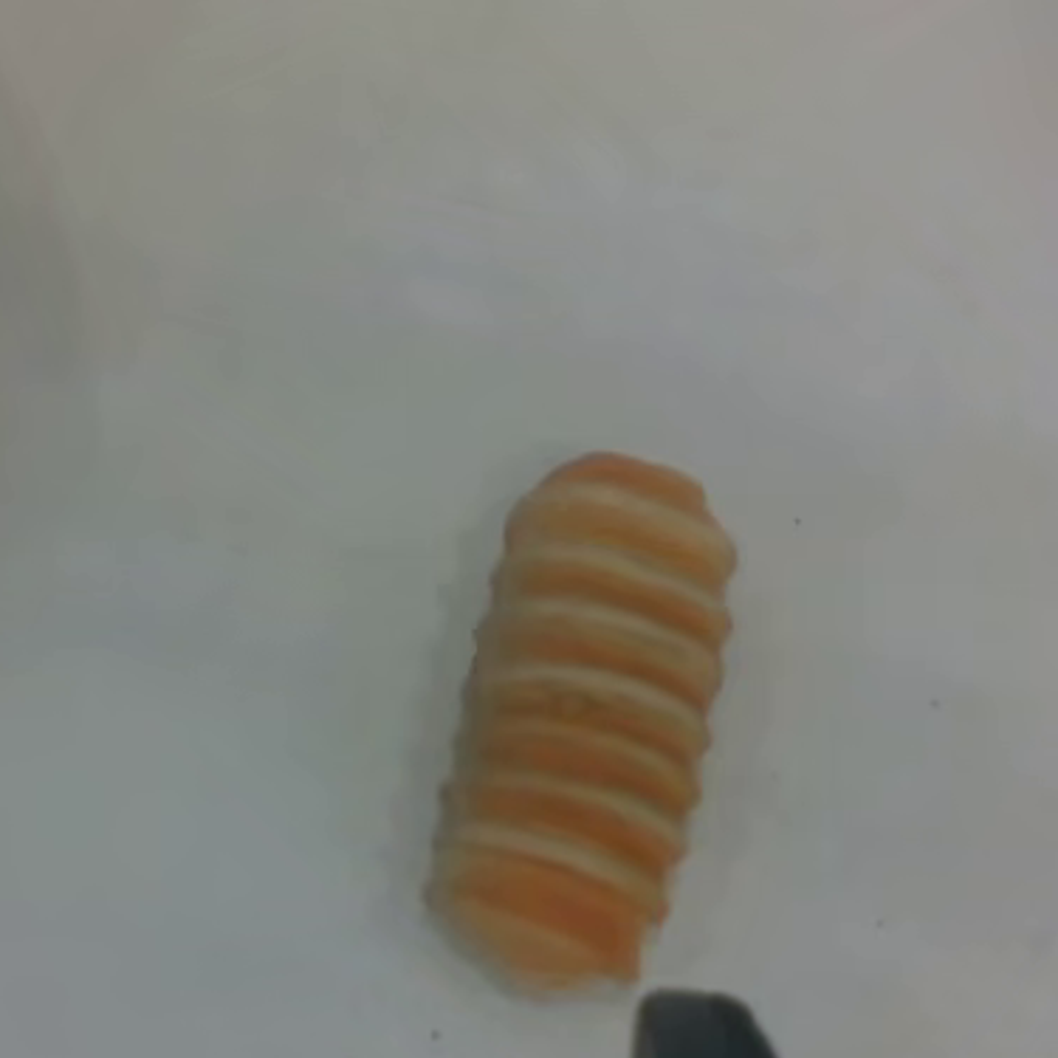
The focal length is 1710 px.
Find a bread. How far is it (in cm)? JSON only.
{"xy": [571, 799], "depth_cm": 41.1}
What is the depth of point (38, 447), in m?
0.500
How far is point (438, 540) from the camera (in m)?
0.489
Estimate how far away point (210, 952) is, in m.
0.436
